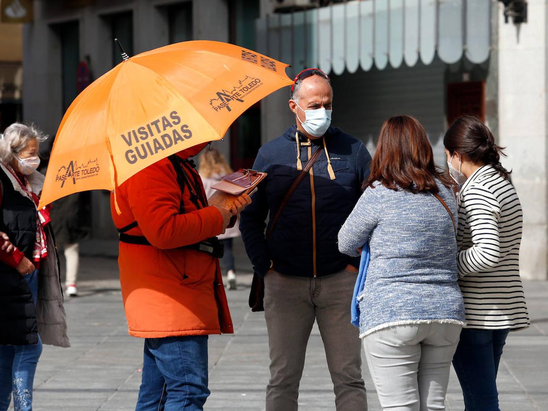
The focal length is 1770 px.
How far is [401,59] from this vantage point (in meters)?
26.0

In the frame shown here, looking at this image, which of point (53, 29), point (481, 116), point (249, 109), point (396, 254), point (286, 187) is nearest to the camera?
point (396, 254)

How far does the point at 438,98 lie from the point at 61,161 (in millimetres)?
21063

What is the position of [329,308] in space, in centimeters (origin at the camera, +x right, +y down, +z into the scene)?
(27, 50, 859)

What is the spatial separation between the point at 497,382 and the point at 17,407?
4239 millimetres

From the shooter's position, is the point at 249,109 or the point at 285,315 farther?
the point at 249,109

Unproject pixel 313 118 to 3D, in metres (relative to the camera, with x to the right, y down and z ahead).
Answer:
(0.19, -0.42, 8.42)

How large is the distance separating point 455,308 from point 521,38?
57.6ft

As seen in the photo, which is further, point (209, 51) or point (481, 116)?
point (481, 116)

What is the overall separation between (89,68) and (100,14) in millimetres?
1291

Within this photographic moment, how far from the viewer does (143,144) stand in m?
7.10

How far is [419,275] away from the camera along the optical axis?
713cm

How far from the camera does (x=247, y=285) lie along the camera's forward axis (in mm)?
23620

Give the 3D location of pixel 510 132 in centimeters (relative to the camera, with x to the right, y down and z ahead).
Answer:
(331, -102, 2471)

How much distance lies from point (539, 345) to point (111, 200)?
26.7ft

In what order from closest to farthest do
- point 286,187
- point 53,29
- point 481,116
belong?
1. point 286,187
2. point 481,116
3. point 53,29

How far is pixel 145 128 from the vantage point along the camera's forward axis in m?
7.17

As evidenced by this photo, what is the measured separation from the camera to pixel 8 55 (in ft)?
197

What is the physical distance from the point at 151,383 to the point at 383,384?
120 centimetres

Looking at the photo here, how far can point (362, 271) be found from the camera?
7.52 meters

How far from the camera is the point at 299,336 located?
8.67m

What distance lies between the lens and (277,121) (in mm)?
31734

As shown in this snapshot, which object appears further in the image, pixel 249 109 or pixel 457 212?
pixel 249 109
